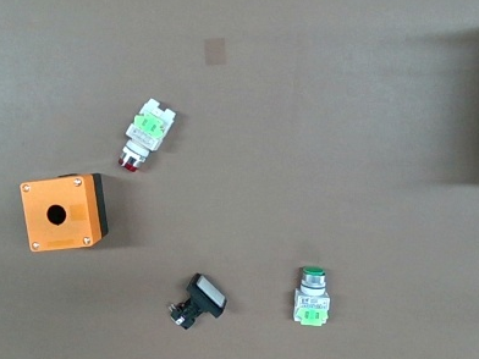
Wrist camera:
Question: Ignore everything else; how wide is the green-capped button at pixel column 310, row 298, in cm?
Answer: roughly 3.8 cm

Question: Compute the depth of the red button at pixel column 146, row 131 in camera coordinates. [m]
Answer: roughly 0.533 m

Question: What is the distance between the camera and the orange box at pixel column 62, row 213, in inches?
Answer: roughly 20.6 in

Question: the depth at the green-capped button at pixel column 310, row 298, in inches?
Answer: roughly 21.5 in

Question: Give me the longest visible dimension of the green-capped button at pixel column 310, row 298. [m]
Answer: roughly 0.068 m

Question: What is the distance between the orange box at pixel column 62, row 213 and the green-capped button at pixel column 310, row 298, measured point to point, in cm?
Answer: roughly 29.7 cm

